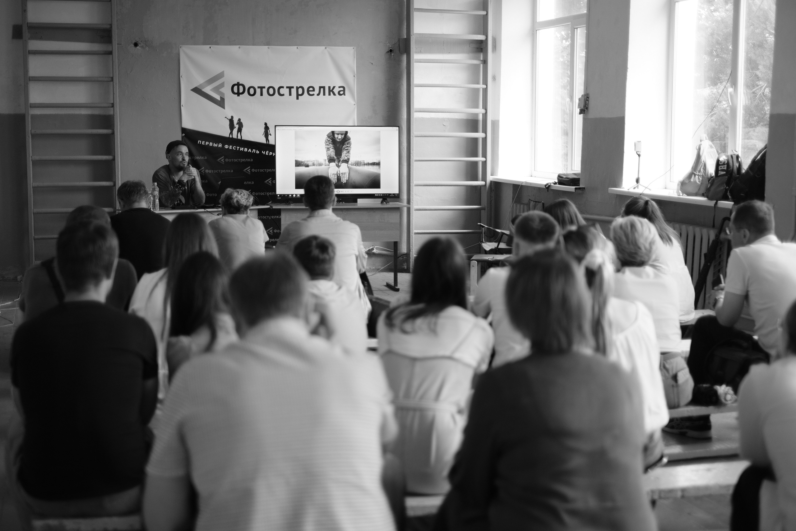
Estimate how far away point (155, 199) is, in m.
9.764
